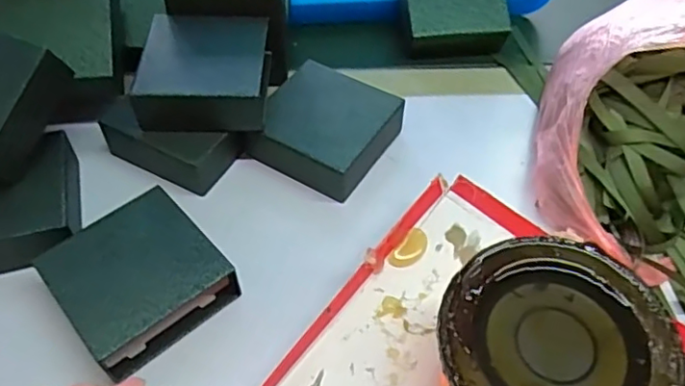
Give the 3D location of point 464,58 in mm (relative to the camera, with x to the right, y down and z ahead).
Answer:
(112, -124, 552)

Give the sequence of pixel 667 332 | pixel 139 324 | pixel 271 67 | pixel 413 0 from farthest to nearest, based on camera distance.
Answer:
pixel 413 0, pixel 271 67, pixel 139 324, pixel 667 332

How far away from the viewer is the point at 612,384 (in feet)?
0.942

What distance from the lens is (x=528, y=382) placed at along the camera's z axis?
289mm

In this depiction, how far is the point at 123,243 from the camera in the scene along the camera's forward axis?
1.255 feet

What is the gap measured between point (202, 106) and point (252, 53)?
0.054 m

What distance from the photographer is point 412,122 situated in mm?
494

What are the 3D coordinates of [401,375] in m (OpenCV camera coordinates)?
(0.035, 0.109, 0.359)

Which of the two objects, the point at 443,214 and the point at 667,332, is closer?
the point at 667,332

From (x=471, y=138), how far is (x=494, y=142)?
2.1 centimetres

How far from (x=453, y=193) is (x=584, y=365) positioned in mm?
158

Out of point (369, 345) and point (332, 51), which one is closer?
point (369, 345)

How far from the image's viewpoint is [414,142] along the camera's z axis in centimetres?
49.1

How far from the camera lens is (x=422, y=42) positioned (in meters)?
0.541

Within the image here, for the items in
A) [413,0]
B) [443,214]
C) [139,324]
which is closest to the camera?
[139,324]

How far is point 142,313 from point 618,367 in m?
0.257

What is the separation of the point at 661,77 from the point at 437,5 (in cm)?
19.5

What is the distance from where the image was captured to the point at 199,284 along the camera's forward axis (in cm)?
36.1

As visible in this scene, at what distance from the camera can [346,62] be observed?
0.590 m

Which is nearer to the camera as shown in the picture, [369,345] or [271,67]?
[369,345]

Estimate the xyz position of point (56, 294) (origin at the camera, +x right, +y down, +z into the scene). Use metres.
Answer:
(-0.173, 0.061, 0.362)

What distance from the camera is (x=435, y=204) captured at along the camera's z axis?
0.418 metres

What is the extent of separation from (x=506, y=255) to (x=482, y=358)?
0.193ft
